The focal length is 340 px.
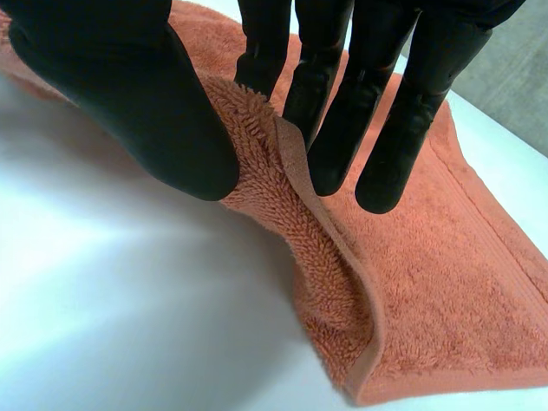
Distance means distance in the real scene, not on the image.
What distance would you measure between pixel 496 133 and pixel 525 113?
7.8 centimetres

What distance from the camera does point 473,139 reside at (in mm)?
522

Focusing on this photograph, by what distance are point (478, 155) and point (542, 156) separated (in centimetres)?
19.8

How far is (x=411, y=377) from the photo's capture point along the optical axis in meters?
0.175

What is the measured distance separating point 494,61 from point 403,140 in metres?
0.653

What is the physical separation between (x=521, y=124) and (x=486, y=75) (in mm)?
111

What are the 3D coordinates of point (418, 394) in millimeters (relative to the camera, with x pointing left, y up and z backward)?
(-74, -97, -174)

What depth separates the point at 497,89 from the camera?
620mm

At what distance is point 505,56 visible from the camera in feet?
1.971

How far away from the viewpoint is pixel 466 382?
7.42 inches

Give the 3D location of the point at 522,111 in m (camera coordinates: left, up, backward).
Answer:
(-0.440, 0.167, -0.600)

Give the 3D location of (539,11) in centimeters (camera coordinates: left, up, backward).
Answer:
(-43.6, 31.8, -55.8)

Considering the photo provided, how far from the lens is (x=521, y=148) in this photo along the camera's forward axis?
1.866 feet

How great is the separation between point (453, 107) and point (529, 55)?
149 millimetres

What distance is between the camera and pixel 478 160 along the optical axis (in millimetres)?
472

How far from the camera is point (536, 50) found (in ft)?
1.868

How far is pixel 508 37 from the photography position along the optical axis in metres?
0.593
